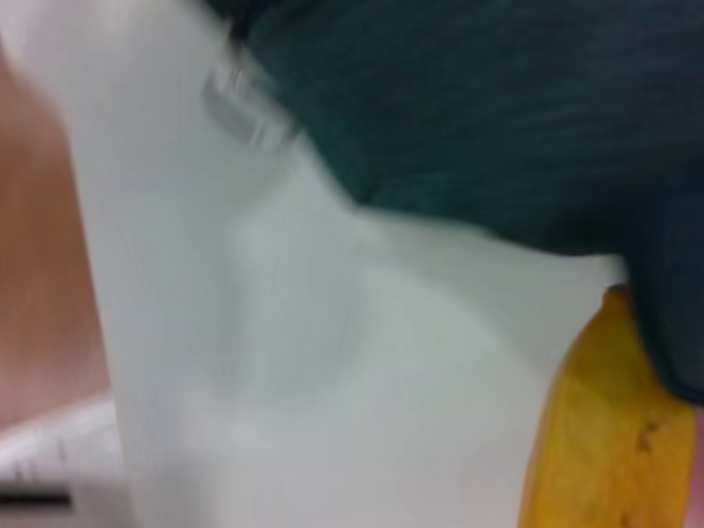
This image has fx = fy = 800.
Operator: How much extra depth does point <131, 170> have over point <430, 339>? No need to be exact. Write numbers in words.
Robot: two inches
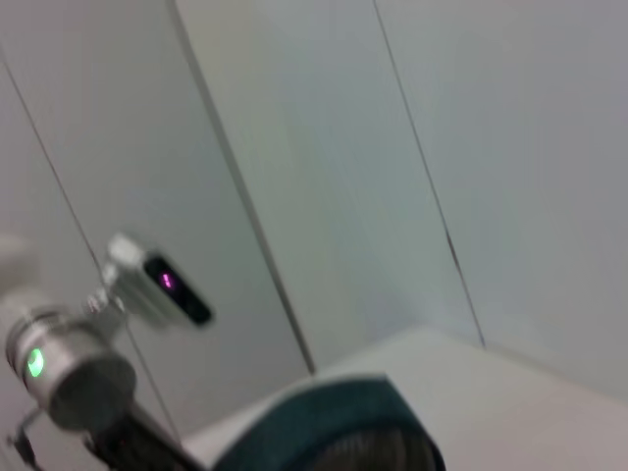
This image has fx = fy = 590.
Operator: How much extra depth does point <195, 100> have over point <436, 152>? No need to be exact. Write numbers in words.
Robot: twenty-eight inches
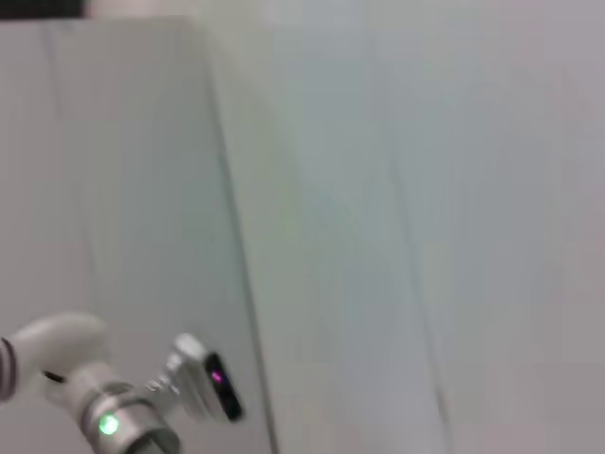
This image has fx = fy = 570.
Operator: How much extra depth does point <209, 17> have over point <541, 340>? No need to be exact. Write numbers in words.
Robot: twenty-six inches
